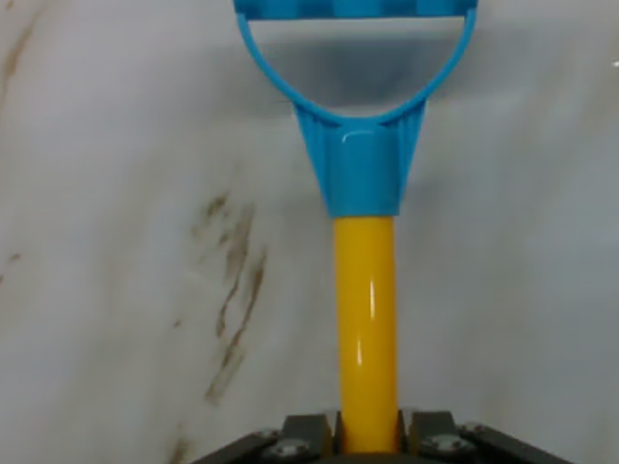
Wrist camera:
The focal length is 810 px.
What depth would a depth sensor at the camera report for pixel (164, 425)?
approximately 297 millimetres
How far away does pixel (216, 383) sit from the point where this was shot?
approximately 295 millimetres
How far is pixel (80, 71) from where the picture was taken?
approximately 295 millimetres
